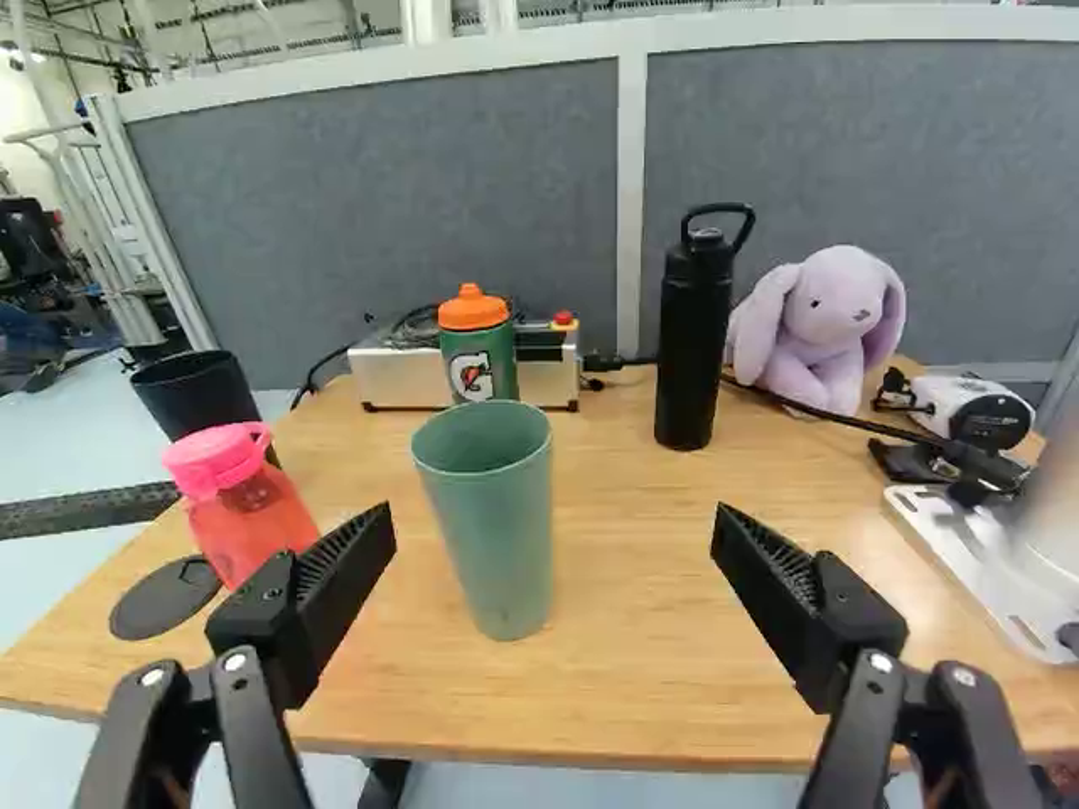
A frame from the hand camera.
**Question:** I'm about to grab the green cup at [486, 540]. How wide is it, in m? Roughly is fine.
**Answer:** Something like 0.07 m.

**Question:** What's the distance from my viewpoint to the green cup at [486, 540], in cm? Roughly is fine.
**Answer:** It's roughly 24 cm from the lens.

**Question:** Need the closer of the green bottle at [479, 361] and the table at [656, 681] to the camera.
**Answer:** Going with the table.

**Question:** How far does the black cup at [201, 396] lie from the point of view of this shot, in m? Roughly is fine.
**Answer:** About 0.38 m.

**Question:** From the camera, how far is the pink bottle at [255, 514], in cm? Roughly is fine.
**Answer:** 26 cm or so.

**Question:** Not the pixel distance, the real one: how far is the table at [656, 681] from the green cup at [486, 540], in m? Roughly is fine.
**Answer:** Approximately 0.15 m.

